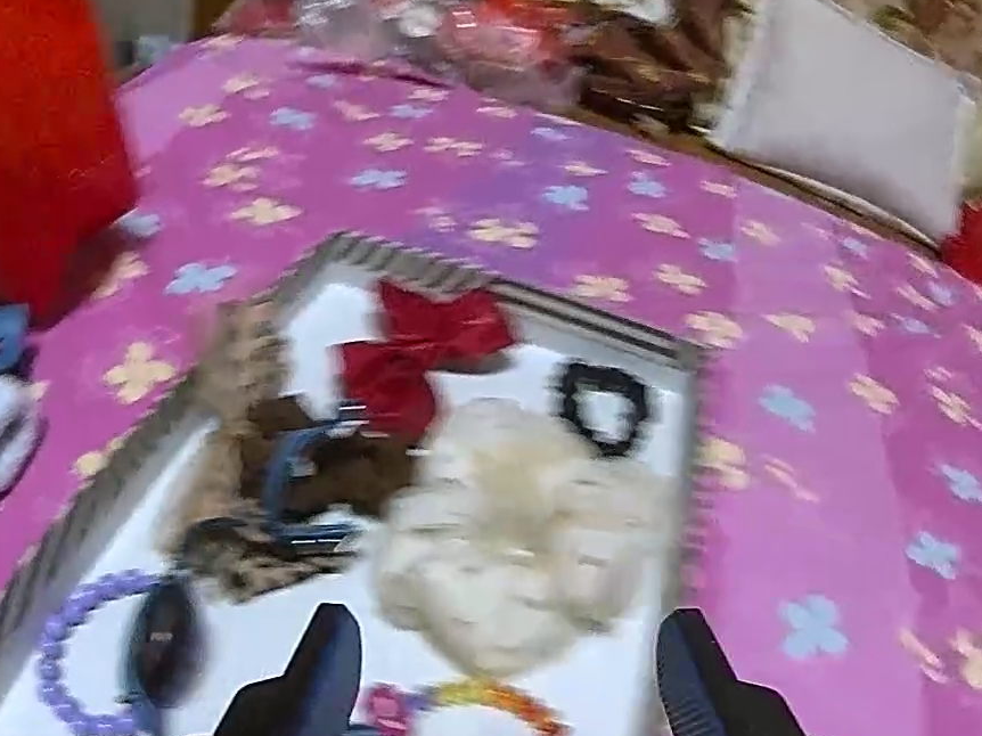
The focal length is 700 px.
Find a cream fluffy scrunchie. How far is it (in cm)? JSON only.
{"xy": [515, 534], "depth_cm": 26.6}
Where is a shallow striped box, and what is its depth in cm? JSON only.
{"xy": [391, 258], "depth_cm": 38.8}
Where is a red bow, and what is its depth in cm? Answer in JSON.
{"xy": [419, 350], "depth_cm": 35.3}
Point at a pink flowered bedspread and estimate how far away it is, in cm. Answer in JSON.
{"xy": [857, 395], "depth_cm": 45.1}
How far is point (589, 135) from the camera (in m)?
0.71
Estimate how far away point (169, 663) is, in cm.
20.6
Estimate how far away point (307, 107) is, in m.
0.59
